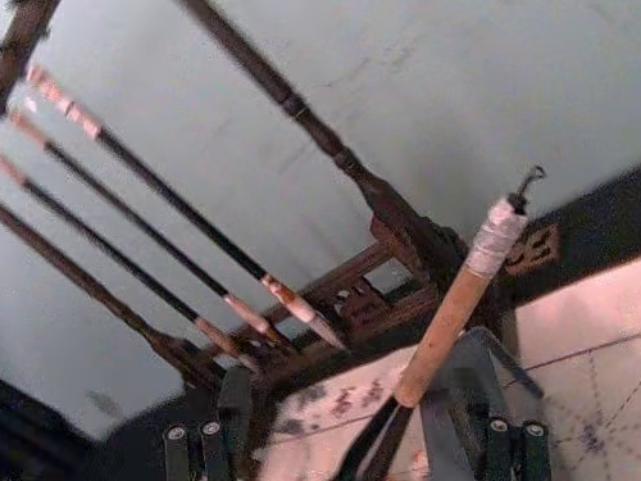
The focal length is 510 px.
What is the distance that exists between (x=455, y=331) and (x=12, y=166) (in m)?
0.30

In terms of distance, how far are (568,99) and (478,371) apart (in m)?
0.21

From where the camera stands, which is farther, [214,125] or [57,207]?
[214,125]

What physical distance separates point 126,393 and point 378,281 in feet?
1.76

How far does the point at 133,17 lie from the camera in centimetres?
38.6

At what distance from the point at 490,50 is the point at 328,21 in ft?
0.37

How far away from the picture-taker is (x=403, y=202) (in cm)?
29.6

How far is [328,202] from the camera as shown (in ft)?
1.49

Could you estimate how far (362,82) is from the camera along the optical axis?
37.2cm

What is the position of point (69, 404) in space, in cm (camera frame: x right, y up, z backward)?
(-44.5, -29.2, -90.7)

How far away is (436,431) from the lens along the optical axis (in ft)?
0.77

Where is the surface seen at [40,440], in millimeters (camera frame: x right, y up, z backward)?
(-504, -361, -921)

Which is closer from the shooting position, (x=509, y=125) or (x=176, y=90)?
(x=509, y=125)

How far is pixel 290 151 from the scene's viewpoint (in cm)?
42.9

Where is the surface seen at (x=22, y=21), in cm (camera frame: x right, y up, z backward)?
(-16.4, 12.1, -27.4)

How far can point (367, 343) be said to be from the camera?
1.481 ft

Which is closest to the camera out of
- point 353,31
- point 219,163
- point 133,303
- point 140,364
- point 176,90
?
point 353,31

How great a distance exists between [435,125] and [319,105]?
0.09 m

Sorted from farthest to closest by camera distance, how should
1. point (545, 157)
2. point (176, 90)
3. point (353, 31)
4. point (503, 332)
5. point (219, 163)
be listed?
1. point (219, 163)
2. point (176, 90)
3. point (545, 157)
4. point (353, 31)
5. point (503, 332)

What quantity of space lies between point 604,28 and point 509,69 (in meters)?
0.06

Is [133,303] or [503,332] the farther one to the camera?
[133,303]

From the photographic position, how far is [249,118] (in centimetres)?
41.8

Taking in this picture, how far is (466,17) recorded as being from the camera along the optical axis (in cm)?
32.3
